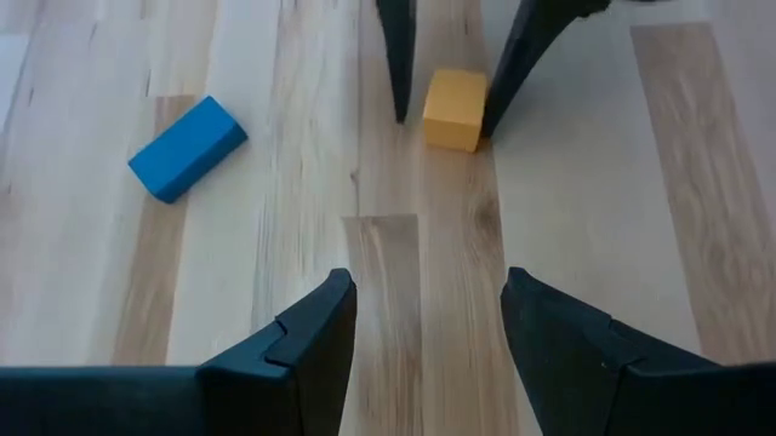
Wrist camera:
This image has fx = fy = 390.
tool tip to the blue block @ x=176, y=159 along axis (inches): 4.7
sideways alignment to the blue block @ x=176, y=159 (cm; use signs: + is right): -13.0
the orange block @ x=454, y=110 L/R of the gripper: right
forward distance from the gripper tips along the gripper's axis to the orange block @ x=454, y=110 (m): 0.106
